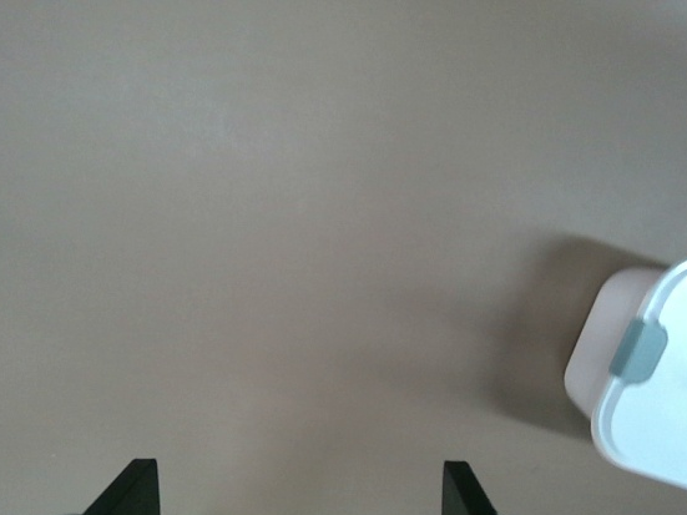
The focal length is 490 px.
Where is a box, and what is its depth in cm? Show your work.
Position in the image: (662, 374)
Edges: (645, 269), (645, 475)
Size in the image = 475 − 269 = 206 px
True size ≈ 22.7 cm
Distance = focal length × true size ÷ size in the image = 490 × 22.7 ÷ 206 = 54.0 cm
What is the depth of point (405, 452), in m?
0.682
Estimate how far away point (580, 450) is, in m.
0.677
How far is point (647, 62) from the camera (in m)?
0.571
